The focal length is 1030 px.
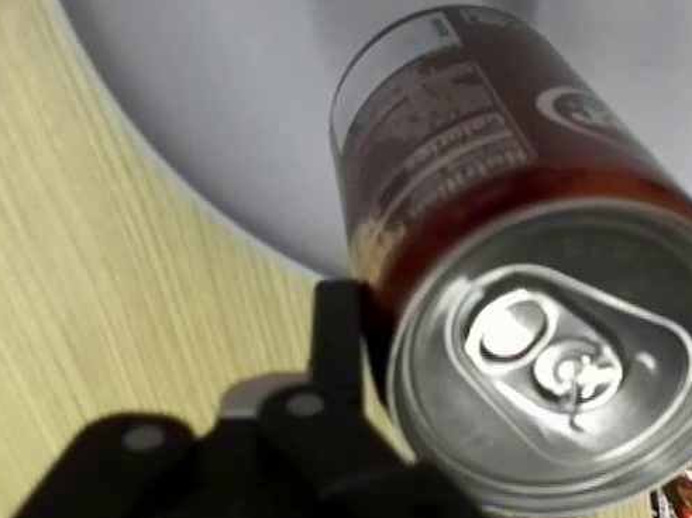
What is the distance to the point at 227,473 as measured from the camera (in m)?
0.12

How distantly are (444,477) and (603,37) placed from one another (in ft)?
0.64

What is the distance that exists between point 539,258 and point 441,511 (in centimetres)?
5.5

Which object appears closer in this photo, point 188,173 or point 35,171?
point 188,173

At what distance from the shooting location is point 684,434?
148 mm

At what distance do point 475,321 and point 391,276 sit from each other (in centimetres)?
1.4

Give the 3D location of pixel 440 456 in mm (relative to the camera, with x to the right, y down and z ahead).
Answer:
(14, 29, 150)

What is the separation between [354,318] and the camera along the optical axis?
5.78 inches

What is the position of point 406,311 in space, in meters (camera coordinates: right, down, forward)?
(0.008, 0.007, 0.142)

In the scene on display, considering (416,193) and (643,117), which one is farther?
(643,117)

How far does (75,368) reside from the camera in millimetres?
349

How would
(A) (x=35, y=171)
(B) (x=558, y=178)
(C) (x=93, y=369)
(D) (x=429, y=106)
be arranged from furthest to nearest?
(C) (x=93, y=369) → (A) (x=35, y=171) → (D) (x=429, y=106) → (B) (x=558, y=178)

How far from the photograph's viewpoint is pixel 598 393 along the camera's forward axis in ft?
0.48

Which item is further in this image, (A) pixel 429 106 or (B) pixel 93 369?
(B) pixel 93 369

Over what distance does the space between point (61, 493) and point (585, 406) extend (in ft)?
0.25

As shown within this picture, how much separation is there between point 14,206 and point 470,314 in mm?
215

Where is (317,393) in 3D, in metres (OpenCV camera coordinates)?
(-0.003, 0.016, 0.124)

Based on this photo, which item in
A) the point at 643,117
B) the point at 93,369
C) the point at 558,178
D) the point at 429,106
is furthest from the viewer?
the point at 93,369

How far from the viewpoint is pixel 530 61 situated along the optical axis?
7.07 inches

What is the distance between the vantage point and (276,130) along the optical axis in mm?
291

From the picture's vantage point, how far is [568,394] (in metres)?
0.15

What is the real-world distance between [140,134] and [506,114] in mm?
147

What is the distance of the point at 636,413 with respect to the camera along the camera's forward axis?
148 millimetres
